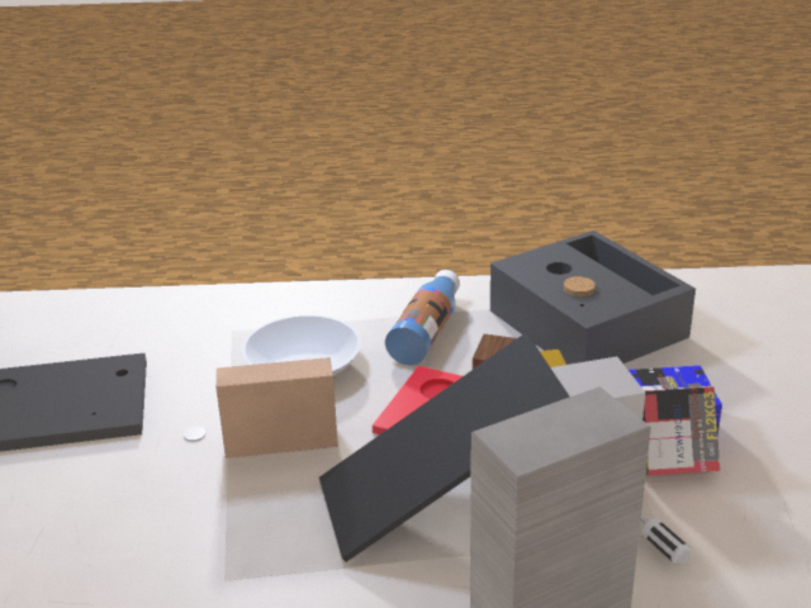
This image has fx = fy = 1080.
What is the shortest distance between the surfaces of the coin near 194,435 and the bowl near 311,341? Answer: 8 centimetres
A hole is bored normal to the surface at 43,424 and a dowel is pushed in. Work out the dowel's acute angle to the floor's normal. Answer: 0°
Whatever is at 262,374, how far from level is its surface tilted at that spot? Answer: 0°
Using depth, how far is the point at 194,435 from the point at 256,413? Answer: 9 centimetres
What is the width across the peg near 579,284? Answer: 3 centimetres
